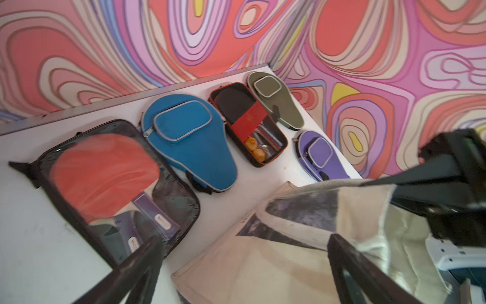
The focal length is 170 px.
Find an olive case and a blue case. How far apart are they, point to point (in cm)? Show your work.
Olive case: at (276, 100), depth: about 68.4 cm
Blue case: at (189, 139), depth: about 43.1 cm
Difference across the image: about 31.4 cm
Depth difference = 68.4 - 43.1 = 25.3 cm
Total distance = sqrt(difference across the image^2 + depth difference^2) = sqrt(31.4^2 + 25.3^2) = 40.3 cm
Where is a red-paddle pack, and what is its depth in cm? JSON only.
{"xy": [110, 184], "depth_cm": 32.4}
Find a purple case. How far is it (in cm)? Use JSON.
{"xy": [321, 157], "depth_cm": 61.6}
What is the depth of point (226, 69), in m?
0.676
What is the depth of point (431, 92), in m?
0.527
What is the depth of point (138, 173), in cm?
35.4
